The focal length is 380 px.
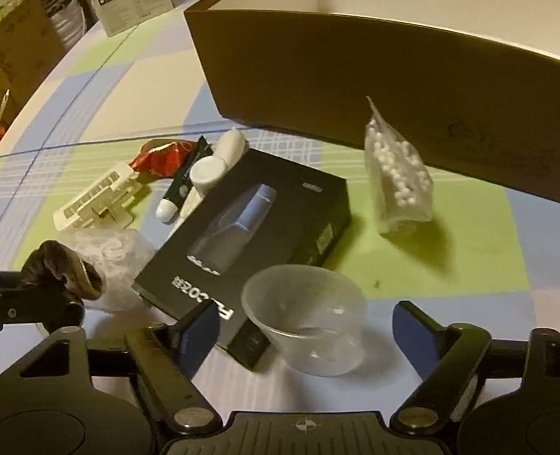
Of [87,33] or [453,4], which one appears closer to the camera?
[453,4]

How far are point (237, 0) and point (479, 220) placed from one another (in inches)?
11.22

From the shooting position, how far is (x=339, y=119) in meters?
0.286

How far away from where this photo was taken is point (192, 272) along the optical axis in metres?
0.214

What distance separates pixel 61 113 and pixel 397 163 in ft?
1.588

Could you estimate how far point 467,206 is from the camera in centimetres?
26.0

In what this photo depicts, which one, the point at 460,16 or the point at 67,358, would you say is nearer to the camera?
the point at 67,358

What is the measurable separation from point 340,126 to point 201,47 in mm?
131

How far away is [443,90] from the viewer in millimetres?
218

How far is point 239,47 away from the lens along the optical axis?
26.6 cm

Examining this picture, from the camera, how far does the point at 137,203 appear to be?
0.317 metres

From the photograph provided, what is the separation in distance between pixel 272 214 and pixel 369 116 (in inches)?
4.36

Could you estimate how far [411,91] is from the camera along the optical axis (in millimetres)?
232

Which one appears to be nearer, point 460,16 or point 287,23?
point 287,23

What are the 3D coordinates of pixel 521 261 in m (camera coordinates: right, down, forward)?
(0.169, 0.025, 0.228)

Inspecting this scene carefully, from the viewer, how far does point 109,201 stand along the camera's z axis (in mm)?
299

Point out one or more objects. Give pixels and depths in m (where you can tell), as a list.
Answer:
- clear plastic cup [306, 316]
- cotton-swab bag [395, 174]: 0.197 m
- big brown box [408, 87]: 0.230 m
- black shaver box [250, 231]: 0.222 m

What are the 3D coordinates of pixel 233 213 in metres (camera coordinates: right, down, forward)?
(-0.028, -0.008, 0.231)
